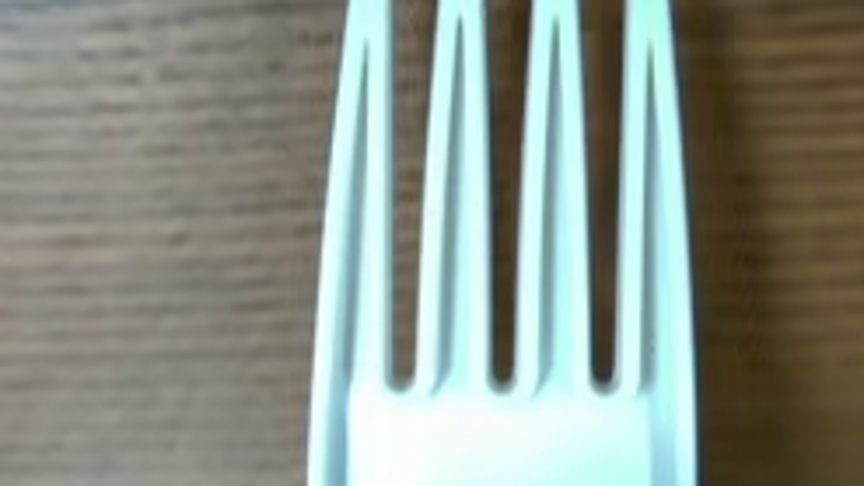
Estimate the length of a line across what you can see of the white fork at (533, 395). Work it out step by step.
True size ≈ 2.9 cm
Edges: (313, 395), (694, 395)
Size in pixels = 694 − 313 = 381 px
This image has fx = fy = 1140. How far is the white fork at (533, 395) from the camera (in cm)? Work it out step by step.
Distance from the camera = focal length × true size / size in pixels = 1140 × 2.9 / 381 = 8.7 cm
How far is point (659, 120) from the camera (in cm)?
8.4
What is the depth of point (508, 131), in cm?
8.5
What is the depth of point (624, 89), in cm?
8.4
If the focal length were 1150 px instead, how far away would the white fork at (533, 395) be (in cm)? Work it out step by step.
Distance from the camera = focal length × true size / size in pixels = 1150 × 2.9 / 381 = 8.8 cm
